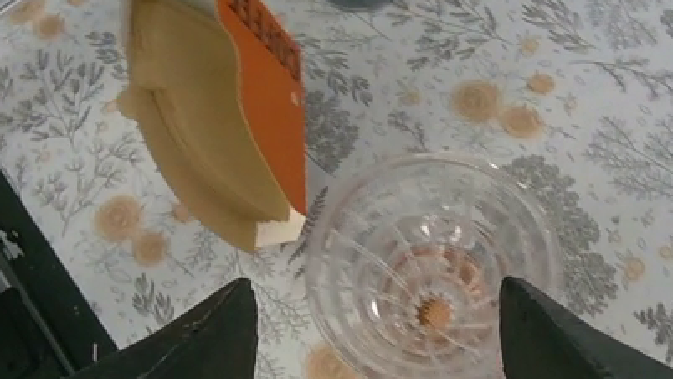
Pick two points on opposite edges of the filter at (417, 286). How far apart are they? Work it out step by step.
True span ≈ 11.0 cm
Opposite edges: (364, 376), (491, 164)
Span in the image = √((491 - 364)² + (376 - 164)²) = 247 px
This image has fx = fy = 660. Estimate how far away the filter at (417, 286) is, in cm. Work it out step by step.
Distance = focal length × true span / span in the image = 660 × 11.0 / 247 = 29.4 cm
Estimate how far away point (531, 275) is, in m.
0.292
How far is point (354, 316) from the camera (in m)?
0.286
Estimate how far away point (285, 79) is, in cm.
43.6
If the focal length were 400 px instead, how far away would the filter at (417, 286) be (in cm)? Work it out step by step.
Distance = focal length × true span / span in the image = 400 × 11.0 / 247 = 17.8 cm
